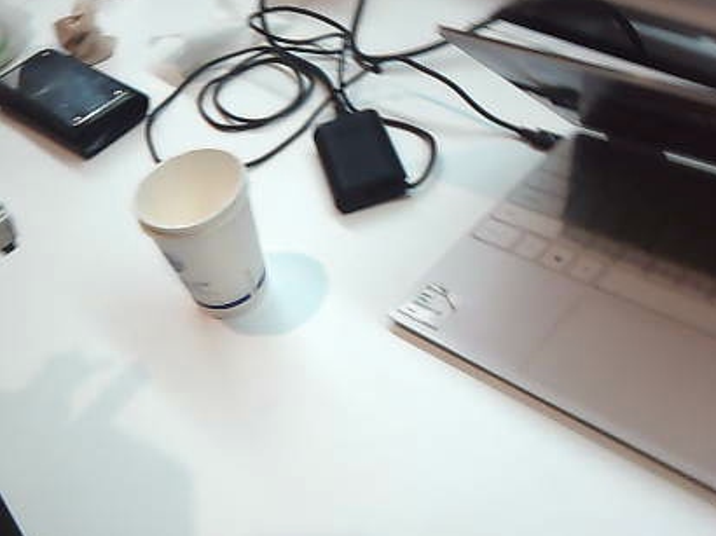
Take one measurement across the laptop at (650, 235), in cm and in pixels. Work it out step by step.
Real size ≈ 17.4 cm
Edge pixels: (607, 434), (684, 81)
Size in the image = √((684 - 607)² + (434 - 81)²) = 361 px
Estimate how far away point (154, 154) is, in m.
0.685
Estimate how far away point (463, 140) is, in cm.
59.5
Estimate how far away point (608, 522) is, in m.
0.387
